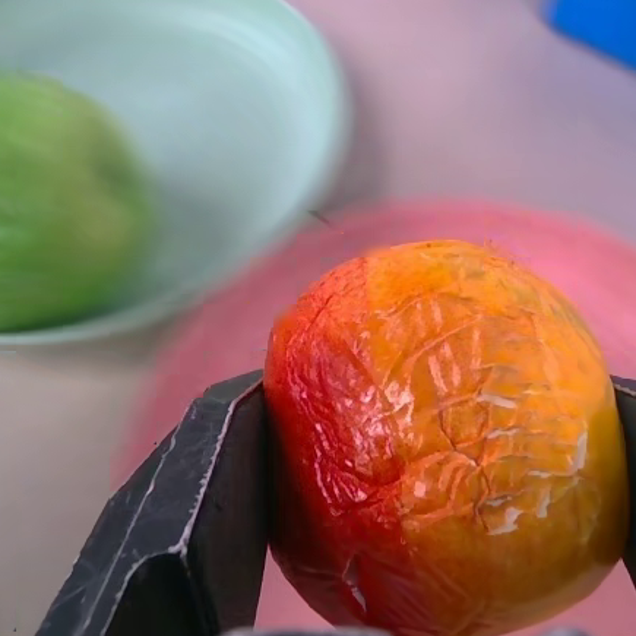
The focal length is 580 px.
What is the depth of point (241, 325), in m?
0.174
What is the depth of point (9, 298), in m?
0.147
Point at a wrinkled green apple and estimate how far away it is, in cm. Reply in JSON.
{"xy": [37, 218], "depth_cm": 13.8}
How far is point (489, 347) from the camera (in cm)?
7.8
